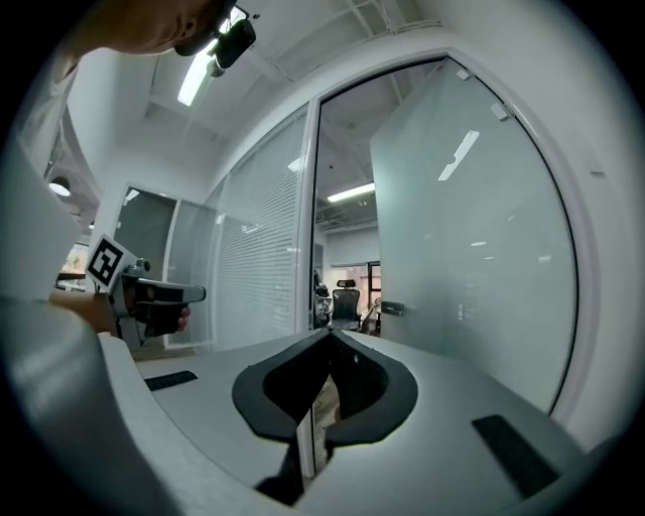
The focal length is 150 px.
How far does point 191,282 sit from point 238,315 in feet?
5.480

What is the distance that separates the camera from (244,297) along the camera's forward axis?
78.6cm

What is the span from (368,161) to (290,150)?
94.18 inches

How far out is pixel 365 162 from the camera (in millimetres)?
2592

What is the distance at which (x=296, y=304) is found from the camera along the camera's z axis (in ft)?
1.798

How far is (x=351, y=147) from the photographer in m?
2.312

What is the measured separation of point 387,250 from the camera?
33.90 inches

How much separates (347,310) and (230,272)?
6.707 ft

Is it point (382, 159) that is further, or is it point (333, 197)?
point (333, 197)

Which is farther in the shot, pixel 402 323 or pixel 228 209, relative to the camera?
pixel 228 209

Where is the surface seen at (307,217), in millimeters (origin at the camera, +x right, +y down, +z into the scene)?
(-74, -154, 597)

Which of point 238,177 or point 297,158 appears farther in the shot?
point 238,177

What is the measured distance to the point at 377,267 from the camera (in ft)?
13.987

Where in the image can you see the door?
(455, 232)

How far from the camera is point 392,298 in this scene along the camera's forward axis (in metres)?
0.797

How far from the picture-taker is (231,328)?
86.1cm

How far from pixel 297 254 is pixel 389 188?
2.279 feet

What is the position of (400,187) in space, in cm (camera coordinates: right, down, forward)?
(41.5, -37.8, 76.2)
